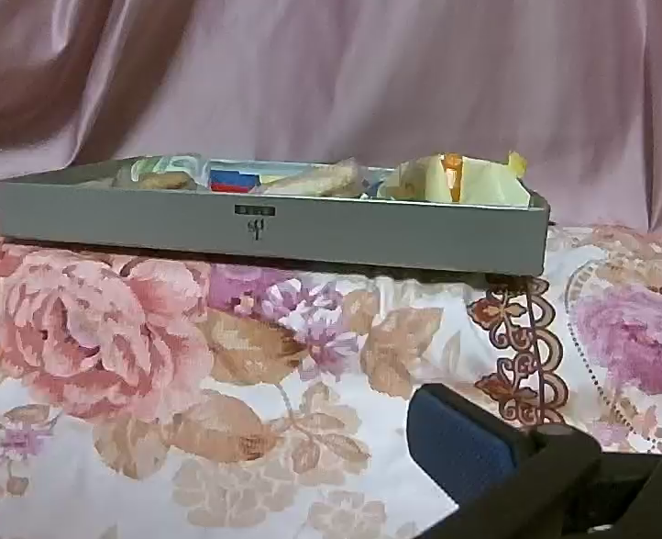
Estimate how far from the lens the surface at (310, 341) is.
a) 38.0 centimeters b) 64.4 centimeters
a) 38.0 centimeters
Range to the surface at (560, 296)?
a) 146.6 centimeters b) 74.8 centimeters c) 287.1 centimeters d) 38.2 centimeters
d) 38.2 centimeters
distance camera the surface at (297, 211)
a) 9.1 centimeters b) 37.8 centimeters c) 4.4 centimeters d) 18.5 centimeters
b) 37.8 centimeters
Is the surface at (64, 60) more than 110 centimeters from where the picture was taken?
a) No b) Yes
a) No
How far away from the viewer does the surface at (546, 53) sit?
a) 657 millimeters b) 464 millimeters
a) 657 millimeters
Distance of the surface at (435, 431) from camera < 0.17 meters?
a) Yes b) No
a) Yes
